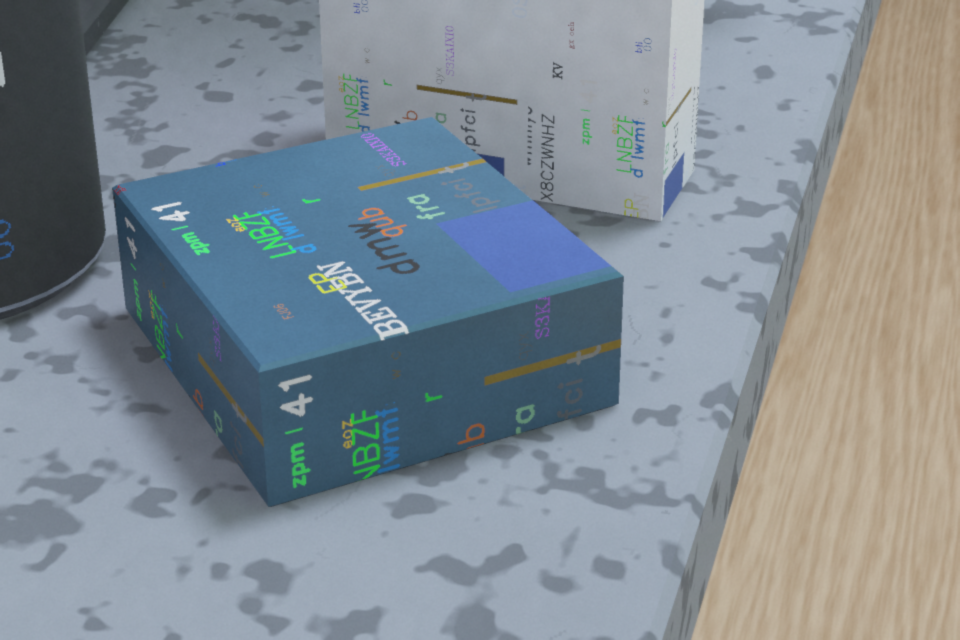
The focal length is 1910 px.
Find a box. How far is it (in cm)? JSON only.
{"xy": [366, 305], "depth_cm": 33.4}
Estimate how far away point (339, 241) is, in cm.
35.5
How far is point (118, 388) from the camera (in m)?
0.36
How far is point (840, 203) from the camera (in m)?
2.08
